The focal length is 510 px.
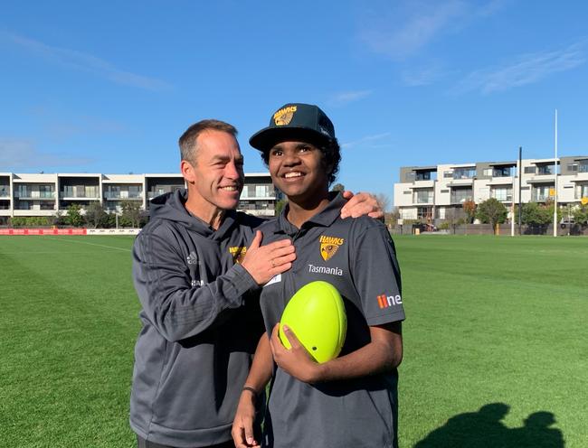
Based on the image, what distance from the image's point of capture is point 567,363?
625cm

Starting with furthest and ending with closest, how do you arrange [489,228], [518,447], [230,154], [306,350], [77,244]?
[489,228], [77,244], [518,447], [230,154], [306,350]

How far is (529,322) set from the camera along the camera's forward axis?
28.7 ft

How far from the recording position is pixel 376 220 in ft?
6.75

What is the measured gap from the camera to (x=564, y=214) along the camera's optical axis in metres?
75.8

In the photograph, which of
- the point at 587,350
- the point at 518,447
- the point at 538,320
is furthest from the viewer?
the point at 538,320

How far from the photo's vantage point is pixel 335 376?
1.79 m

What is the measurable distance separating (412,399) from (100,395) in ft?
10.4

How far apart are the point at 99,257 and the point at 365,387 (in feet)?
79.4

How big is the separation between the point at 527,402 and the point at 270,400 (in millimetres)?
3907

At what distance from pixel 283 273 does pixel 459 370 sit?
4.66 metres

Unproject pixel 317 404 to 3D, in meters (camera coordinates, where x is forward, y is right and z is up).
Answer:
(1.93, 0.09, -0.68)

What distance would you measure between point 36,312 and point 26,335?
218cm

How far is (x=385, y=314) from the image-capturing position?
1852mm

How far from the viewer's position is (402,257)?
23.9 meters

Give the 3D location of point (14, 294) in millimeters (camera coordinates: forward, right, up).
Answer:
(12430, -6811, -1711)

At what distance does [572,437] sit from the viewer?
4250 mm

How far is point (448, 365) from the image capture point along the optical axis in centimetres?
622

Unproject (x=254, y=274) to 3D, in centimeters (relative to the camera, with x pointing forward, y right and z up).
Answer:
(210, -16, -21)

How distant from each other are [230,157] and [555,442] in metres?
3.66

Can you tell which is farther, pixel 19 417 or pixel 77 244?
pixel 77 244

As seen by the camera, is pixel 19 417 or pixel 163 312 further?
pixel 19 417
